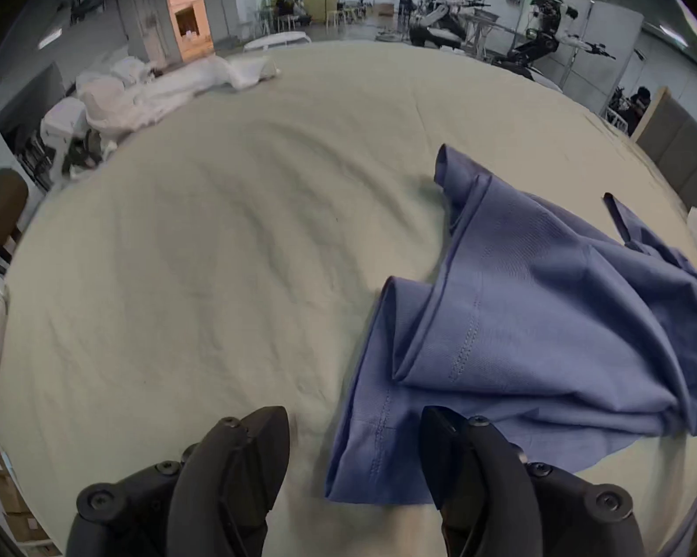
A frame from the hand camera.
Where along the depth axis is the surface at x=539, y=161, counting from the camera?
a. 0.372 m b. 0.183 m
b
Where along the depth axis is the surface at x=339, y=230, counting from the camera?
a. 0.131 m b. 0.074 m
a
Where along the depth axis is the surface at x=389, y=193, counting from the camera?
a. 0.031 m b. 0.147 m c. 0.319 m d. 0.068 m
b
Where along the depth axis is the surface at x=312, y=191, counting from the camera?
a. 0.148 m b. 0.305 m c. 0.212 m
a
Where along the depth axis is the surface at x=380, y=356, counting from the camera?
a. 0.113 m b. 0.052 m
a
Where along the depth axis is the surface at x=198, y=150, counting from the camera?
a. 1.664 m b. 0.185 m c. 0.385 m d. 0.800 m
b
